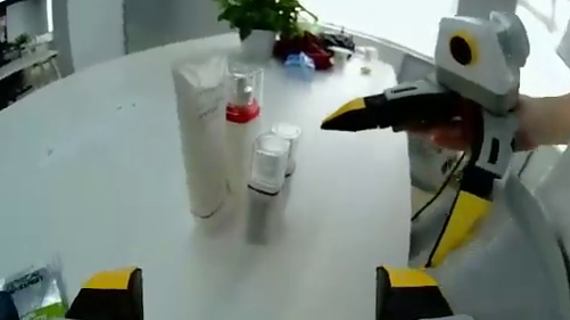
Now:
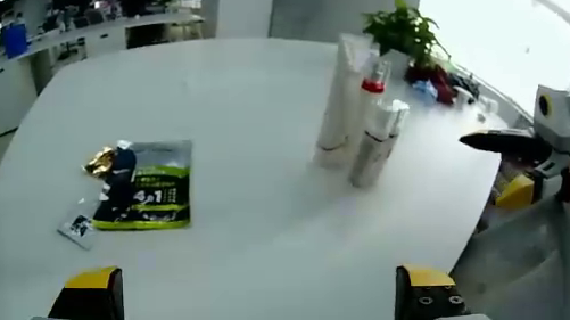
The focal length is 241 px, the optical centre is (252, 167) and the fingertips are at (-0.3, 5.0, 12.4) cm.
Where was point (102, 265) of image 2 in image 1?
out of view
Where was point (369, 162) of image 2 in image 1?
[266, 217]
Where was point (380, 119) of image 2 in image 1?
[266, 165]
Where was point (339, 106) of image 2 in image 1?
[203, 164]
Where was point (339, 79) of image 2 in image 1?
[191, 129]
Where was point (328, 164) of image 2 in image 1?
[215, 228]
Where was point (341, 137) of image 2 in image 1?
[220, 193]
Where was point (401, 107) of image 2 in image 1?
[290, 138]
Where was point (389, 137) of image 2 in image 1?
[285, 179]
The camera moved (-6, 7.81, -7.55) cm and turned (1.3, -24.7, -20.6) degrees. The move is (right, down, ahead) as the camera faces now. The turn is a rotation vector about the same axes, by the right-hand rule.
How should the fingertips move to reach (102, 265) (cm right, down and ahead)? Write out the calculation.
Same point in image 1: out of view, so can't triangulate
Estimated depth ≈ 19.0 cm
Right of the camera ≈ -14.7 cm
Down from the camera ≈ 9.7 cm
Offset = (right, down, depth) - fingertips = (-14.7, 9.7, 19.0) - (-0.3, 5.0, 12.4) = (-14.4, 4.7, 6.6) cm
If I closed now, would that point be between the fingertips? no
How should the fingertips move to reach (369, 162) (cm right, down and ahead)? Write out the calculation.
Same point in image 1: (266, 217)
Lens distortion: small
With the camera's turn undone = (266, 217) rotated by (-1.3, 24.7, 20.6) degrees = (355, 251)
Parallax in y = 251 - 162 = 89 px
Pixels from centre = 251 - 167 = 84 px
Depth = (focal length × move down - pixels from centre × move ahead) / parallax = (241 × 7.81 - 84 × (-7.55)) / 89 = (1882.21 - (-634.2)) / 89 = 2516.41 / 89 = 28.3 cm
Right of the camera ≈ 15.0 cm
Down from the camera ≈ -0.7 cm
Offset = (right, down, depth) - fingertips = (15.0, -0.7, 28.3) - (-0.3, 5.0, 12.4) = (15.3, -5.7, 15.9) cm
If I closed now, would that point be between the fingertips? no
